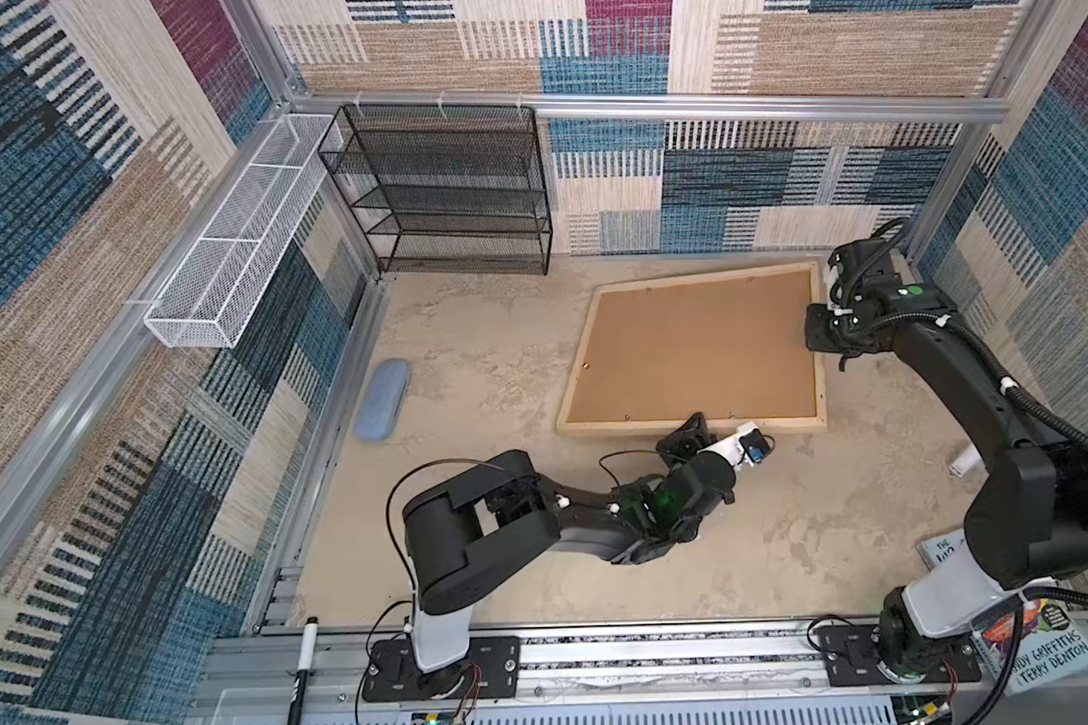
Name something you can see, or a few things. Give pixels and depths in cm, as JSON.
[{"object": "black wire mesh shelf", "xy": [436, 187], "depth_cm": 112.1}, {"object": "aluminium base rail", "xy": [604, 686], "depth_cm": 73.6}, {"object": "white wire mesh basket", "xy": [203, 302], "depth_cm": 71.1}]
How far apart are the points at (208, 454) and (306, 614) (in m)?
0.264
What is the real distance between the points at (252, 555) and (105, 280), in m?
0.470
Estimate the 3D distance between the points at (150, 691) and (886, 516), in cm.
100.6
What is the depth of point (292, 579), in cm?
84.9
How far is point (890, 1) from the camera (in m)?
0.864
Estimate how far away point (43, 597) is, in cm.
54.8
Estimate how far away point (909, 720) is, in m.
0.721
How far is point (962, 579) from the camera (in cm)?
56.4
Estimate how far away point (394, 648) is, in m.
0.762
